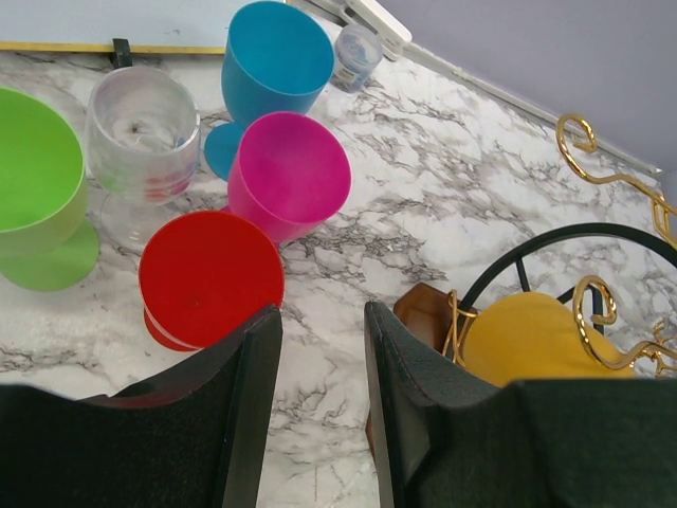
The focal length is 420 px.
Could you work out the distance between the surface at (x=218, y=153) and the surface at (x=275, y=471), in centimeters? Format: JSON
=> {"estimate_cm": 32.1}
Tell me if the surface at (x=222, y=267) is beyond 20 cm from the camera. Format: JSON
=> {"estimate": true}
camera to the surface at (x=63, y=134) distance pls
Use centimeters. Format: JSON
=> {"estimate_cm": 23.4}
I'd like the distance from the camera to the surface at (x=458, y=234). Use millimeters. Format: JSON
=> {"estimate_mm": 562}
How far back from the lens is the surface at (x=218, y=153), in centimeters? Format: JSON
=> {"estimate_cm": 43.7}
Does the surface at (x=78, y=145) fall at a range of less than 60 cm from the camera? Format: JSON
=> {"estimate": true}
